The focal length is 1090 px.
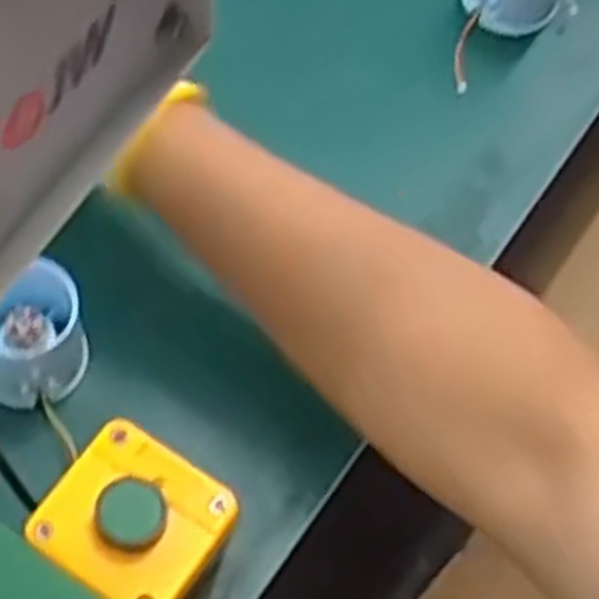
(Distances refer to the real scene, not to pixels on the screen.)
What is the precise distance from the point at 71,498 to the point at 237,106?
32.3 cm

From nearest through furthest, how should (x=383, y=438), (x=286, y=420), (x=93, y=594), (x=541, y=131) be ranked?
(x=93, y=594), (x=383, y=438), (x=286, y=420), (x=541, y=131)

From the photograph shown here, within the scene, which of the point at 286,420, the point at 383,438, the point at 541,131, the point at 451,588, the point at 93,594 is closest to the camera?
the point at 93,594

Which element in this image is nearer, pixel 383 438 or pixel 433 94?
pixel 383 438

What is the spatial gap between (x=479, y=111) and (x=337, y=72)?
0.285 ft

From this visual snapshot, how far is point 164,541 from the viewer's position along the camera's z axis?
0.42 metres

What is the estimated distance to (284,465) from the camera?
0.52 meters

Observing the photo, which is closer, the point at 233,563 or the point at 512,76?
the point at 233,563

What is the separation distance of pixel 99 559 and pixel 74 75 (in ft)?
0.87

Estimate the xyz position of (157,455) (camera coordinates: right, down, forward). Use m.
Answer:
(-0.059, 0.064, 0.444)

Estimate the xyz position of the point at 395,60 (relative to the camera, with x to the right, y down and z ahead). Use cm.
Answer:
(5.4, -13.8, 66.2)

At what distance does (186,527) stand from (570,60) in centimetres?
38.6

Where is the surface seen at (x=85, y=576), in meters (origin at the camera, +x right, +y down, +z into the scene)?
(-0.084, 0.109, 0.415)

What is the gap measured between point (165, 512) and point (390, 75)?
0.33 metres

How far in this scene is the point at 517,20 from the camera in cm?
67.1

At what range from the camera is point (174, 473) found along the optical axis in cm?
44.0

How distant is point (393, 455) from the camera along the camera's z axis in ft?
1.53

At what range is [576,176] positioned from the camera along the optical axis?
3.866 ft

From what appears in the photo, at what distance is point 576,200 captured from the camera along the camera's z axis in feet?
3.92

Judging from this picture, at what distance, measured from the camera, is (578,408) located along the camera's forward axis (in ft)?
1.35

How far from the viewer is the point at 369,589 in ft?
3.72

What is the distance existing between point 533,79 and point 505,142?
5.8 centimetres

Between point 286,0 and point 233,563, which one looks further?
point 286,0
